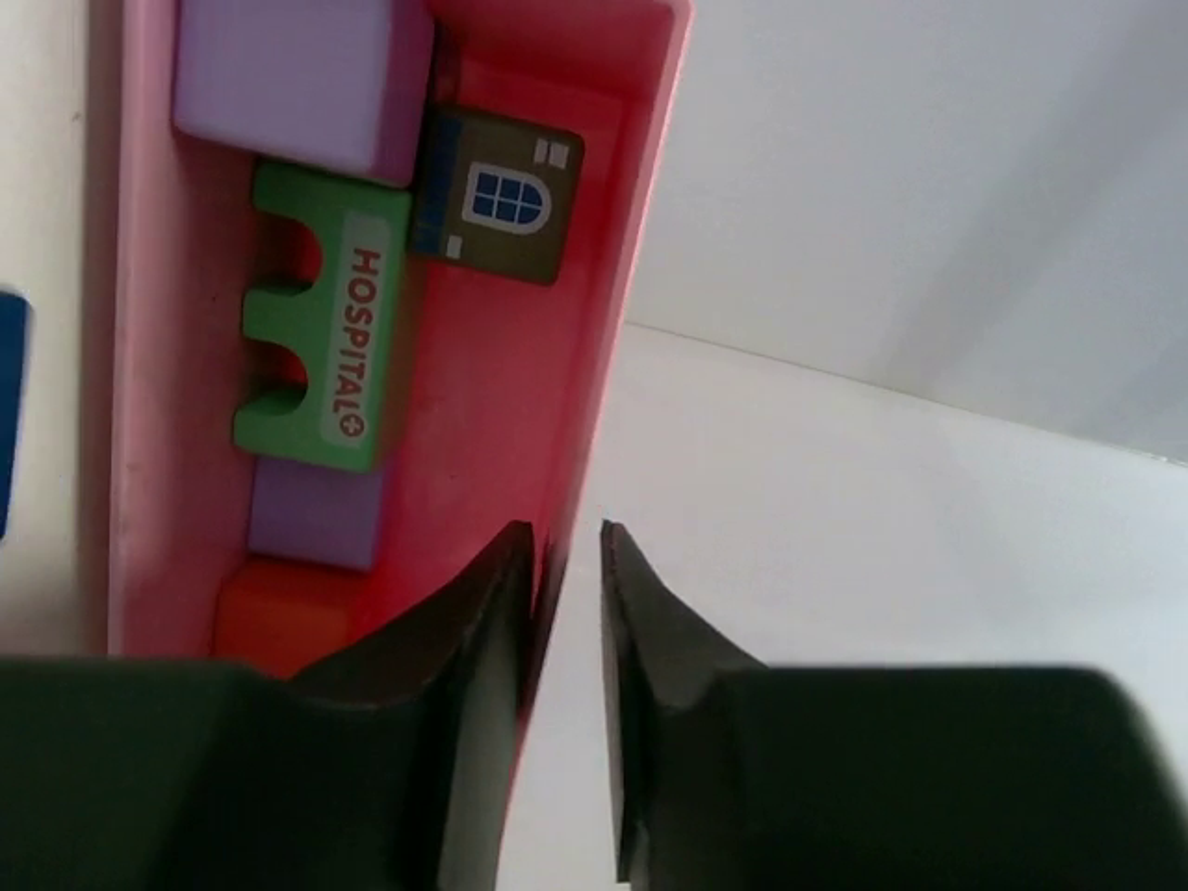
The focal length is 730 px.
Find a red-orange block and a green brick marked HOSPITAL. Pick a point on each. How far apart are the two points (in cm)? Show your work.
Red-orange block: at (281, 622), depth ~ 15.6 cm
Green brick marked HOSPITAL: at (318, 335), depth ~ 13.9 cm
Gap across the image ~ 6.1 cm
Depth gap = 15.6 - 13.9 = 1.7 cm
Straight-line distance = sqrt(gap across the image**2 + depth gap**2) = sqrt(6.1**2 + 1.7**2) = 6.3 cm
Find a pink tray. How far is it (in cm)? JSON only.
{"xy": [140, 448], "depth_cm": 11.7}
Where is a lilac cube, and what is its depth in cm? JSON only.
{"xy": [299, 84], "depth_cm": 10.6}
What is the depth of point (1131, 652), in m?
0.581
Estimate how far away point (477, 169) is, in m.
0.134
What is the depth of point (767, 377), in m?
0.666
